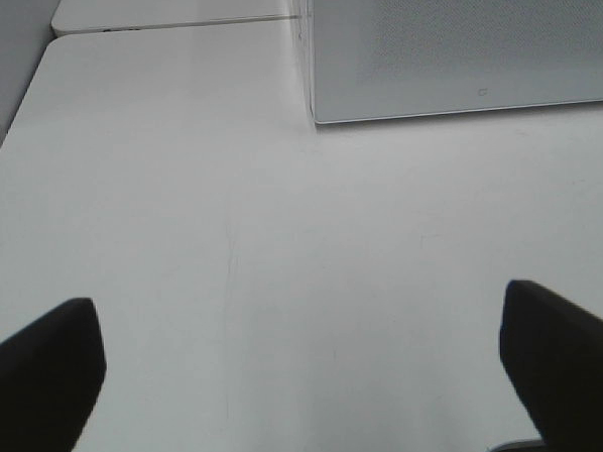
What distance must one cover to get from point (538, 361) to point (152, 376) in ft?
1.09

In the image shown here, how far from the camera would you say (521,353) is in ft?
0.38

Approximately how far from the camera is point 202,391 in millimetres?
376

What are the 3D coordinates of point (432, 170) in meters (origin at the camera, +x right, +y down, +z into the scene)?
(0.133, -0.057, 0.503)

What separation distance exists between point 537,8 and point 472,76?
0.08 meters

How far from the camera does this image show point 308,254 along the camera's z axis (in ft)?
1.47

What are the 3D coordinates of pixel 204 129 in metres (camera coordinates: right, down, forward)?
(-0.111, -0.110, 0.565)

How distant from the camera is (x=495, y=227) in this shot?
45.4cm

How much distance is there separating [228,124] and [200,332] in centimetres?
25.9

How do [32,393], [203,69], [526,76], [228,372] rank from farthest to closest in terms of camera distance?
[203,69]
[526,76]
[228,372]
[32,393]

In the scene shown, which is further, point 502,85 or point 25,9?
point 25,9

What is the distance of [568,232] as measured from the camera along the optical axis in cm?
44.6

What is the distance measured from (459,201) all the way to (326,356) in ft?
0.66

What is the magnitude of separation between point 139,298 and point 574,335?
387 mm

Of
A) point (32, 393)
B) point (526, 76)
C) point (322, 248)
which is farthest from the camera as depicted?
point (526, 76)

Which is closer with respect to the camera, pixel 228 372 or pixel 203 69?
pixel 228 372

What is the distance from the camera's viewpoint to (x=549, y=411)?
0.10 metres

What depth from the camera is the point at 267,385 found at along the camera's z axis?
1.232 ft

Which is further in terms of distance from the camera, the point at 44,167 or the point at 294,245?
the point at 44,167

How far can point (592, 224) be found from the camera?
45.0 cm

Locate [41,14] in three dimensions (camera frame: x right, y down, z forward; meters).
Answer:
(-0.370, -0.302, 0.706)

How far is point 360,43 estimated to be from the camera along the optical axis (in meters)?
0.47

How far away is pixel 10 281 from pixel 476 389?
39.7 centimetres
